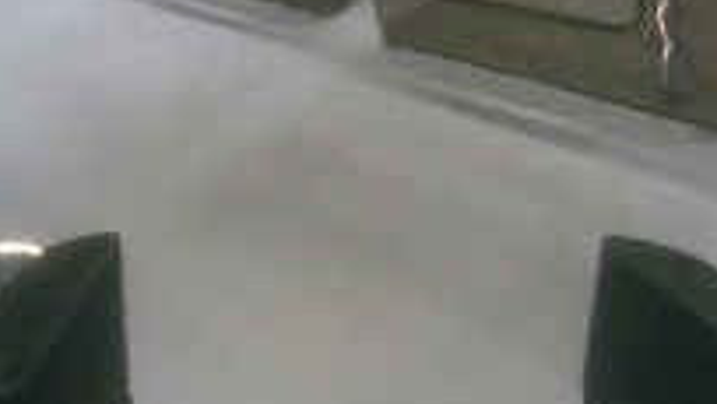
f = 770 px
depth offset point [223, 54] relative to point [669, 286]: 26.8cm
distance between point [669, 286] and point [416, 335]: 13.6cm
depth to point [50, 335]: 7.2cm
point [402, 156] camera range: 27.9cm
distance from point [103, 286] to point [402, 156]: 19.8cm
